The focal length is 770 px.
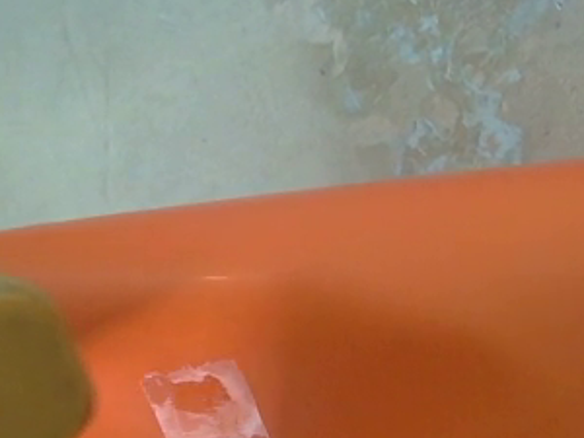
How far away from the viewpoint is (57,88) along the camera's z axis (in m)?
0.34

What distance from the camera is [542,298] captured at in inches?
2.79

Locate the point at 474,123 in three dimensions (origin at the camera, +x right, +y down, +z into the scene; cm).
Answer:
(5.4, -2.8, 23.3)

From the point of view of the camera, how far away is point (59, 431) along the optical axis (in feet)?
0.24

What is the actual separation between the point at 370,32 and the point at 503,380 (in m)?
0.20

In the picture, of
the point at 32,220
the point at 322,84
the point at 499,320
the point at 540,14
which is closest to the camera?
the point at 499,320

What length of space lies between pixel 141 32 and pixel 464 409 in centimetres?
26.7

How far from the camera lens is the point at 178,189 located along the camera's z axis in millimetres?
303

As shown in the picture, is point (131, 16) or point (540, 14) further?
point (131, 16)

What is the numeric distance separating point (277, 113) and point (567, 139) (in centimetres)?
10.1

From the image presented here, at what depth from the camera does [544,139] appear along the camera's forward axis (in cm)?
22.2

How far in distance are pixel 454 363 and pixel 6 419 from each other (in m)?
0.04

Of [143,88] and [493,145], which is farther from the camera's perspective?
[143,88]

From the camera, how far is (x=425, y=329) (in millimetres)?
78

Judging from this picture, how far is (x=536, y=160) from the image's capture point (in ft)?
0.73

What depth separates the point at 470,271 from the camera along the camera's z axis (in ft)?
0.25

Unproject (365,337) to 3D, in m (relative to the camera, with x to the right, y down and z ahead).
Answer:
(0.008, 0.013, 0.082)

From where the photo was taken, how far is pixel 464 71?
23.5 centimetres

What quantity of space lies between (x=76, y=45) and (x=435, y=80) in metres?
0.17

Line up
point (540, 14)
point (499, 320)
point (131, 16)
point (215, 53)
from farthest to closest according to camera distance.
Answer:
point (131, 16) → point (215, 53) → point (540, 14) → point (499, 320)

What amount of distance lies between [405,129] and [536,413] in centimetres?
18.3

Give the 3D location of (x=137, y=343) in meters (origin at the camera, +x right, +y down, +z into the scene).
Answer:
(-0.021, 0.017, 0.104)

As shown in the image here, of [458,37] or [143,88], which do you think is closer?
[458,37]
